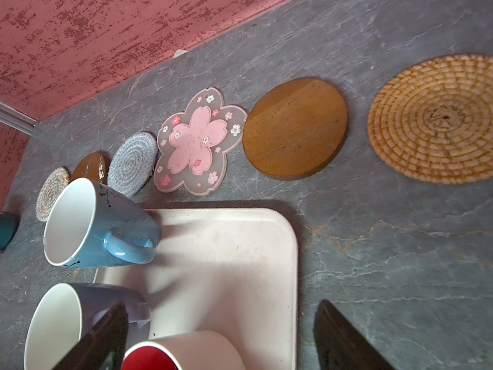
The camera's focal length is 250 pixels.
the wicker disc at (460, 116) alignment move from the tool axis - Right by 18.9cm / up by 4.2cm
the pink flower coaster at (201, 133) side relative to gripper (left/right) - Left
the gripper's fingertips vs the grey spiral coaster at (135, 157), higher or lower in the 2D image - Lower
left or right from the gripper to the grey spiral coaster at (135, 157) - Left
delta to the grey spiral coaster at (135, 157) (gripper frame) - Left by 13.4cm / down by 6.0cm / forward by 30.2cm
